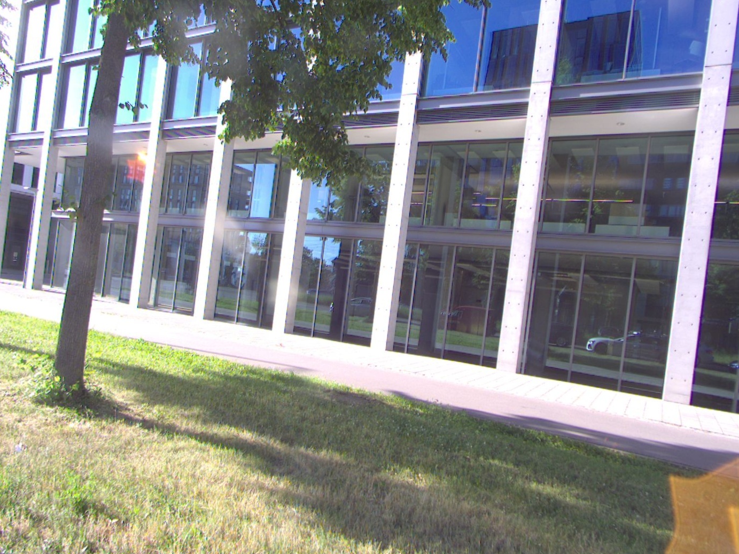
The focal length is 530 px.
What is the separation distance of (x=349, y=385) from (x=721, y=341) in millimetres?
9825

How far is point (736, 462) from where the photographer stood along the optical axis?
719cm

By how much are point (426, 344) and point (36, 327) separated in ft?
39.0

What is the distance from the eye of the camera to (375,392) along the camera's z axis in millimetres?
8664

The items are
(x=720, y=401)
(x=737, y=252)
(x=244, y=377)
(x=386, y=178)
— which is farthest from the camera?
(x=720, y=401)

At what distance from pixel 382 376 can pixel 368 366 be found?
1483 millimetres

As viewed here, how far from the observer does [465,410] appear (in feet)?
27.6

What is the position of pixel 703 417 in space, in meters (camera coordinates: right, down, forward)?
(6.50, 2.65, 10.50)

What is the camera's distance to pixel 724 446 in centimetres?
812

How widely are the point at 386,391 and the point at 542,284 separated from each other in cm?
954

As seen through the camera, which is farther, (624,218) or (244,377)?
(624,218)

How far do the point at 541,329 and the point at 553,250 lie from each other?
275cm

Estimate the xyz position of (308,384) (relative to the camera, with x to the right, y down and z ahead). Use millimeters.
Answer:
(-994, 1656, 8357)

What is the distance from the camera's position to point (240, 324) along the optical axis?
2080 cm

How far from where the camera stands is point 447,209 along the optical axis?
1866 centimetres

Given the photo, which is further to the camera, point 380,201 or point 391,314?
point 380,201

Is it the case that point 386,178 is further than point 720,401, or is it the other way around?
point 720,401

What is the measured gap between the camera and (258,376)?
9.16 metres

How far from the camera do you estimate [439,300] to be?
61.7 feet

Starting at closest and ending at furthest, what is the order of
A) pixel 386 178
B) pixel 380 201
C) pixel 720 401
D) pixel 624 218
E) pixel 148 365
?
pixel 386 178 → pixel 148 365 → pixel 720 401 → pixel 624 218 → pixel 380 201

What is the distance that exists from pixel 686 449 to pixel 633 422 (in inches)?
56.8

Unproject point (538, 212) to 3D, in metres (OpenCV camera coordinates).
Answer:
(4.35, -1.60, 13.97)

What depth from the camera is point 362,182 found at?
19.8ft
